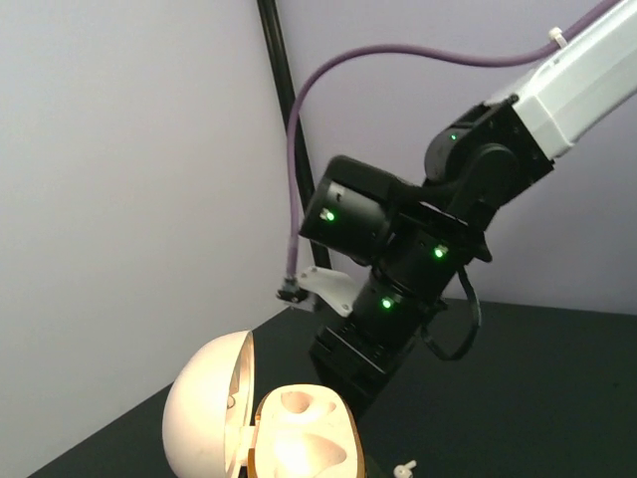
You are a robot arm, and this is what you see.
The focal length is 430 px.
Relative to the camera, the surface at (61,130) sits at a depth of 0.631 meters.
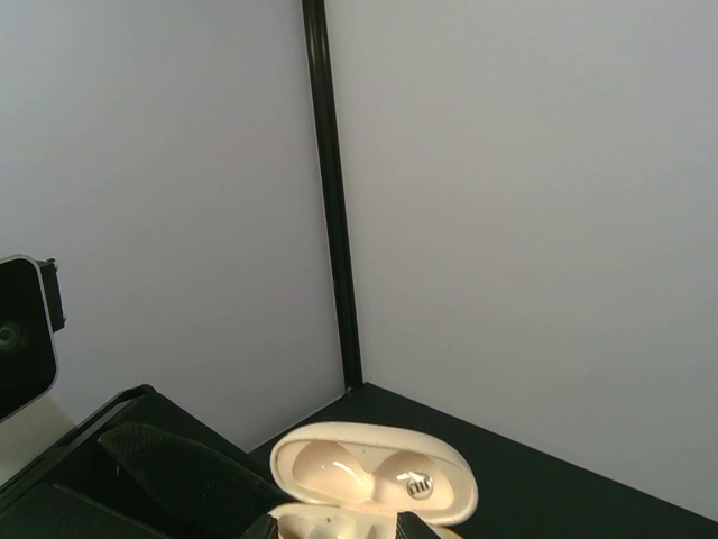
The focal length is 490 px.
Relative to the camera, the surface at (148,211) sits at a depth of 0.691 meters.
